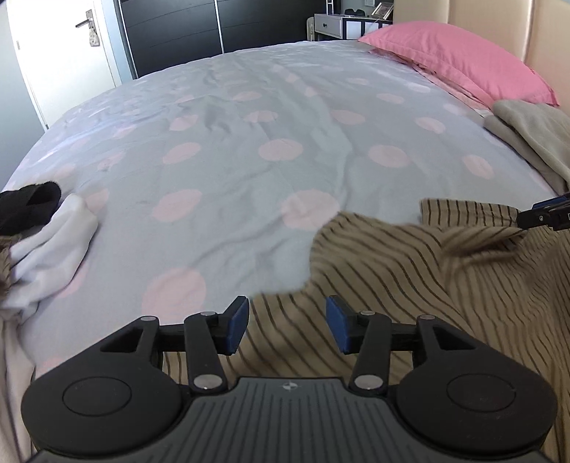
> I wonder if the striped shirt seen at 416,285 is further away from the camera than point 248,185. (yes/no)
No
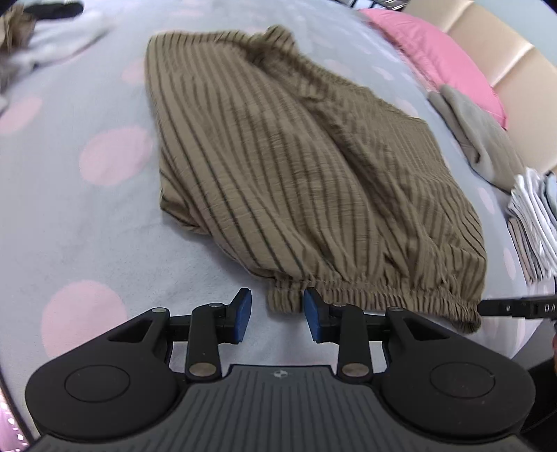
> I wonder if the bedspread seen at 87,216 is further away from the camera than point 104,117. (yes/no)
No
